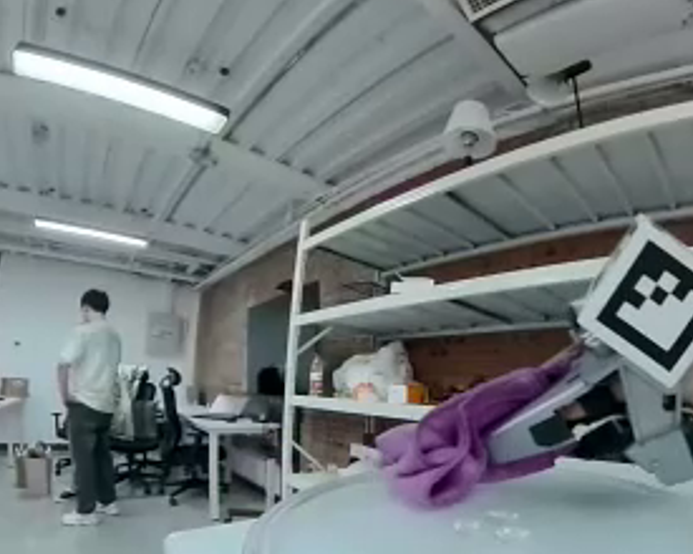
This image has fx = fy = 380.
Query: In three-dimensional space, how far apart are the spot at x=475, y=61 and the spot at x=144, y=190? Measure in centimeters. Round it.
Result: ~344 centimeters.
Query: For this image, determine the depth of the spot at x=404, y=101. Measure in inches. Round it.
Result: ~101 inches.
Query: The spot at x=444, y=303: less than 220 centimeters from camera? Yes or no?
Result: Yes.
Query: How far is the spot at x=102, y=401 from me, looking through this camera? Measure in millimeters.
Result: ~2678 millimeters.
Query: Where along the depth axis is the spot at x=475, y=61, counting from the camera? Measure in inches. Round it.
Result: ~83 inches.
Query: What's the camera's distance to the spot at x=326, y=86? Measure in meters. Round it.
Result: ~2.55 meters.
